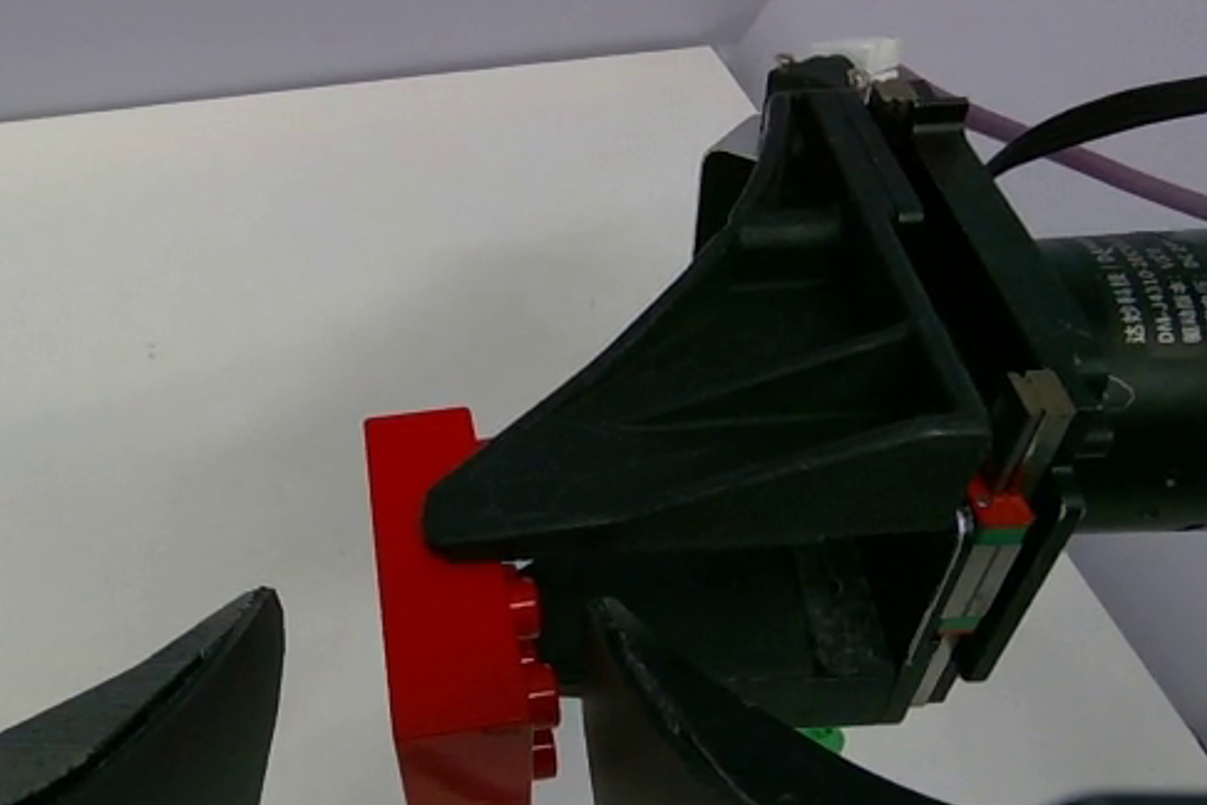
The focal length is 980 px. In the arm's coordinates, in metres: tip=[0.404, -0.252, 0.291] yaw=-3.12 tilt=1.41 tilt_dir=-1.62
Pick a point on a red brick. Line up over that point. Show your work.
Red brick: pixel (460, 639)
Going straight down, the gripper lands at: (427, 611)
Gap right in the image ≈ 0.002 m
Gap up in the image ≈ -0.007 m
Image right, in the arm's axes = (cos(yaw), sin(yaw)) = (cos(-3.12), sin(-3.12)) = (-1.000, -0.022)
Image up, in the arm's axes = (-sin(yaw), cos(yaw)) = (0.022, -1.000)
Move = gap right * image right + gap up * image up = 0.002 * (-1.000, -0.022) + (-0.007) * (0.022, -1.000) = (-0.002, 0.007) m
Goal = tip + move = (0.404, -0.252) + (-0.002, 0.007) = (0.402, -0.245) m
Length of the move = sqrt((-0.002)^2 + 0.007^2) = 0.007 m
Already lined up (within 0.02 m)? 0.007 < 0.02, so yes
